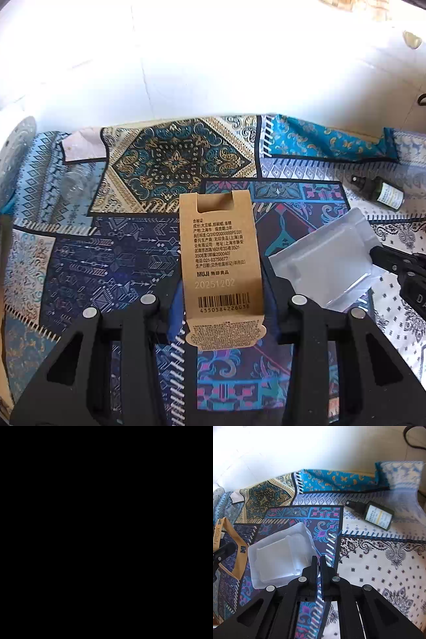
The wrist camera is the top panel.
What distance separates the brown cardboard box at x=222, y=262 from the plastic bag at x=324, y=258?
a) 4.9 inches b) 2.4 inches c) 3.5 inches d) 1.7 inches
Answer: c
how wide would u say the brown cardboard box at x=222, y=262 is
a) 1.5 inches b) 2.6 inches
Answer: a
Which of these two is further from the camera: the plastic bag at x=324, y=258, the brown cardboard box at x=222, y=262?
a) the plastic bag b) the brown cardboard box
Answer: a
